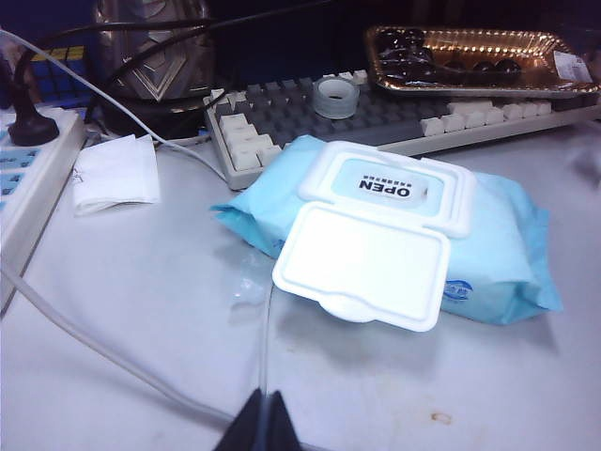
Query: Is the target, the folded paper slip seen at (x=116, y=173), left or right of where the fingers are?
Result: left
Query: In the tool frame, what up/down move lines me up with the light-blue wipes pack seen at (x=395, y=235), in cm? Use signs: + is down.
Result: 4.1
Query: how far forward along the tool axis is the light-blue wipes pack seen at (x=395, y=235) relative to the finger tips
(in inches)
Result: 5.6
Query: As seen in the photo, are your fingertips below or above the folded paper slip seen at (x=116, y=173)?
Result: below
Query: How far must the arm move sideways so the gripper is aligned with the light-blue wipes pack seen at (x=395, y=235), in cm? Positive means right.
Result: 5.7
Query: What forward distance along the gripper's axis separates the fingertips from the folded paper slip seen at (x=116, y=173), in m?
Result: 0.261
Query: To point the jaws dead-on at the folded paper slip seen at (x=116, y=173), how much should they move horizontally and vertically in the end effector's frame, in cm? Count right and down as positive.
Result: (-15.0, 5.2)
